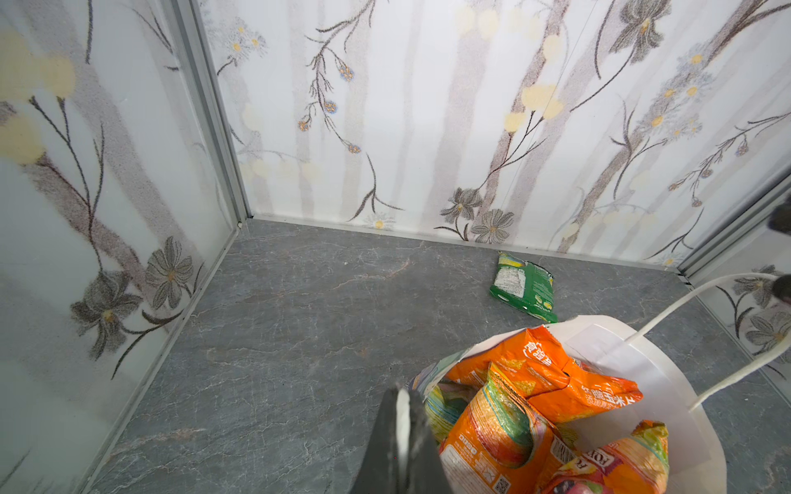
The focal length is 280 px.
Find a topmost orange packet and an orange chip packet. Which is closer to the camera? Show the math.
Topmost orange packet: pixel (567, 392), depth ≈ 22.5 cm
Orange chip packet: pixel (624, 467), depth ≈ 19.1 cm
Depths: 19.1 < 22.5
Answer: orange chip packet
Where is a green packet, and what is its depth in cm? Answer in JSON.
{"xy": [523, 280], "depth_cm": 57.3}
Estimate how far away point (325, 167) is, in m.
0.580
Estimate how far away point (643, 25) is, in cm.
44.3
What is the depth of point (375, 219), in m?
0.669
